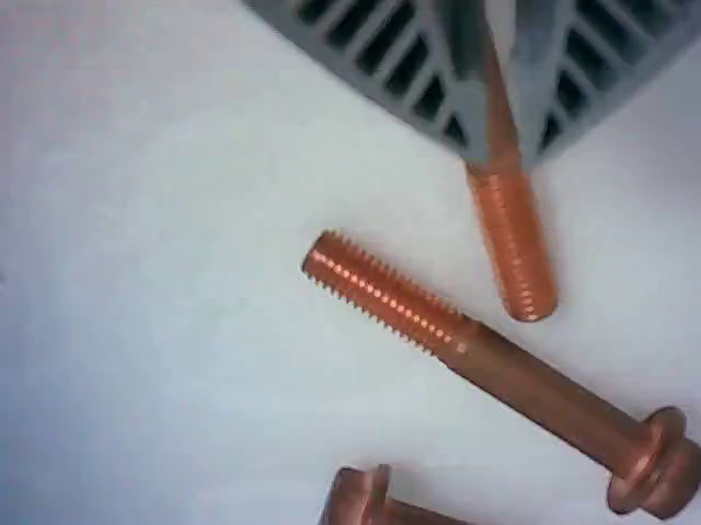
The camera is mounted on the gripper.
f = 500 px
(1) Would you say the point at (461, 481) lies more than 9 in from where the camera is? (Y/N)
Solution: N
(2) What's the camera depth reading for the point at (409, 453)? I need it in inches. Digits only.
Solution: 6
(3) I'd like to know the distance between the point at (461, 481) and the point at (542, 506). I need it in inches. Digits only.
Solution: 1
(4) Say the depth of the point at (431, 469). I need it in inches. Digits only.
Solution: 6
